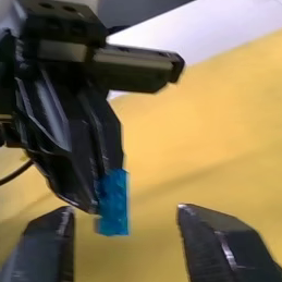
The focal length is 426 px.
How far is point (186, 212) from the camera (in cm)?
9.7
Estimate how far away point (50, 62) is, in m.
0.166
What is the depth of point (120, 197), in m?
0.127
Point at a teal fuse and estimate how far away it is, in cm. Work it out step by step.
Position in the image: (111, 201)
Edge pixels: (113, 169), (113, 235)
Size in the image = 235 − 169 = 66 px
Real size ≈ 2.0 cm
Distance from the camera = focal length × real size ÷ size in the image = 426 × 2.0 ÷ 66 = 12.9 cm
